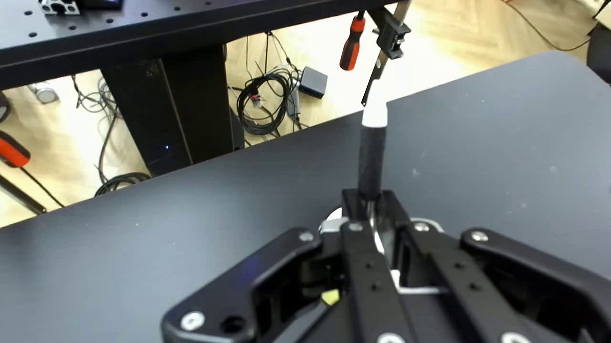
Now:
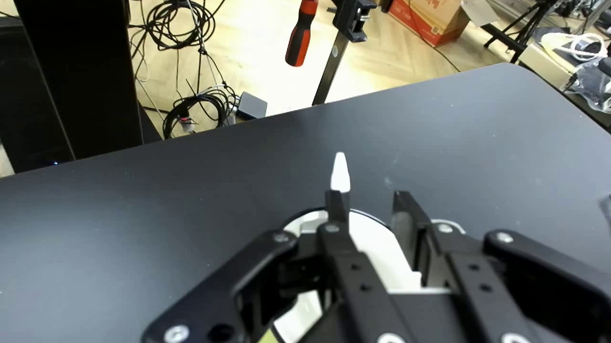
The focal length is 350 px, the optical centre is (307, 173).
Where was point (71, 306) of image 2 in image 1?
[210, 252]
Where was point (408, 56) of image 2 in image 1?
[475, 14]
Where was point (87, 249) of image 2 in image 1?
[214, 220]
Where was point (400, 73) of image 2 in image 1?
[465, 34]
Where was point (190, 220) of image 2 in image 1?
[273, 202]
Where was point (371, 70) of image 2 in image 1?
[432, 33]
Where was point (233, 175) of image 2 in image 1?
[299, 169]
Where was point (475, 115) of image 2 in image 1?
[505, 108]
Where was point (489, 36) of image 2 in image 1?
out of view
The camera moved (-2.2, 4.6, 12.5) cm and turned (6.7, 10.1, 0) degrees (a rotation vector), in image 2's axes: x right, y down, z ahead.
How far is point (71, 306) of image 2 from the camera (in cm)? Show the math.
Match in image 1: (210, 252)
Lens distortion: small
Without the rotation = (210, 252) rotated by (-6.7, -10.1, 0) degrees = (134, 304)
Shift in x = 134 - 71 = 63 px
Pixels from centre = 134 - 307 = -173 px
Depth = (focal length * move right - pixels from centre * move ahead) / shift = (350 * (-2.2) - (-173) * 12.5) / 63 = (-770 - (-2162.5)) / 63 = 1392.5 / 63 = 22.1 cm
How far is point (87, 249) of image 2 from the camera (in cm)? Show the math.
Match in image 1: (214, 220)
Lens distortion: small
Without the rotation = (214, 220) rotated by (-6.7, -10.1, 0) degrees = (141, 267)
Shift in x = 141 - 87 = 54 px
Pixels from centre = 141 - 307 = -166 px
Depth = (focal length * move right - pixels from centre * move ahead) / shift = (350 * (-2.2) - (-166) * 12.5) / 54 = (-770 - (-2075)) / 54 = 1305 / 54 = 24.2 cm
